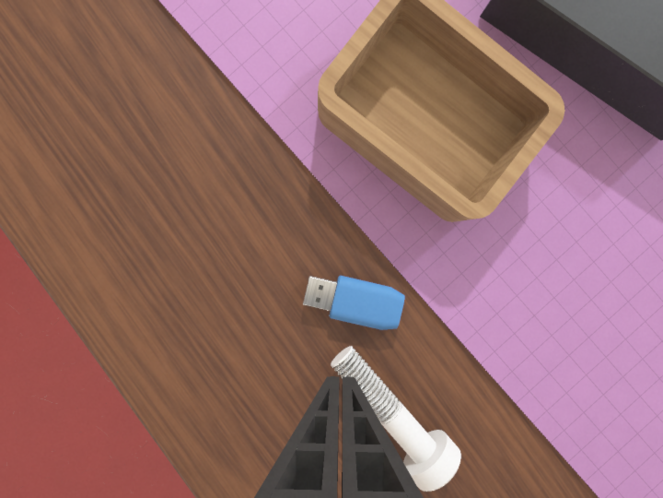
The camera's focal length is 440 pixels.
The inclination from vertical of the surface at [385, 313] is 87 deg.
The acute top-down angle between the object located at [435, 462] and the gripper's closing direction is 49 deg.
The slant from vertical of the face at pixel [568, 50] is 0 deg.
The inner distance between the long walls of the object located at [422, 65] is 46 mm.
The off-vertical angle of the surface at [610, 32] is 90 deg.
